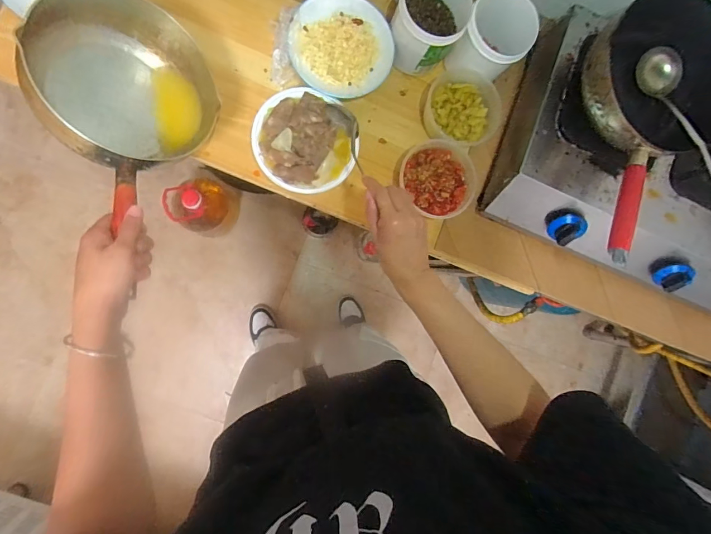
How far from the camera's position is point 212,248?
52.02 inches

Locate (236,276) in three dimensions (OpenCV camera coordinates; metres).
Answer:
(-0.403, 0.031, 1.366)

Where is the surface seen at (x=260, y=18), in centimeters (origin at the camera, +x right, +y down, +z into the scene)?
(-16.2, -42.2, 67.7)

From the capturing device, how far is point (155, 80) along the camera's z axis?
543 millimetres

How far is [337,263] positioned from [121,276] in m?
1.08

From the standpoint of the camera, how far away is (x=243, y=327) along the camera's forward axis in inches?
54.26

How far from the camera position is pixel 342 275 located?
4.798 ft

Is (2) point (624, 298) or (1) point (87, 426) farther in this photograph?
(2) point (624, 298)

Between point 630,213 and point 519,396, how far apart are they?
0.994 feet

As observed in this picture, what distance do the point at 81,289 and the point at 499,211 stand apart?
59.0 centimetres

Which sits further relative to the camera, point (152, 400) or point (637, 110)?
point (152, 400)

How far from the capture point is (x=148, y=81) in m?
0.54

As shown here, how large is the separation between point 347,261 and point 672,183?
37.91 inches

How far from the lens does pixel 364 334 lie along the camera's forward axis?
0.84 metres

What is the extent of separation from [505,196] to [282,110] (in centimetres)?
37.9

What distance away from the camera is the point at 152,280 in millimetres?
1283

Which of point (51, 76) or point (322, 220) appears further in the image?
point (322, 220)

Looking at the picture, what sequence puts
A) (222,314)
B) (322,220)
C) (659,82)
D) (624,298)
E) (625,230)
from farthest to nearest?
1. (222,314)
2. (322,220)
3. (624,298)
4. (659,82)
5. (625,230)

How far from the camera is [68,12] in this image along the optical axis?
457 mm

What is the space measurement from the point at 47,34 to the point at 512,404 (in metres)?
0.65

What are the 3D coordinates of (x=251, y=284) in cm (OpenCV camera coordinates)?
(-35.6, 6.0, 138.5)

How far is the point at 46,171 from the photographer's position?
1.25 meters

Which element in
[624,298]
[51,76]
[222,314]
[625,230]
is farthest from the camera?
[222,314]
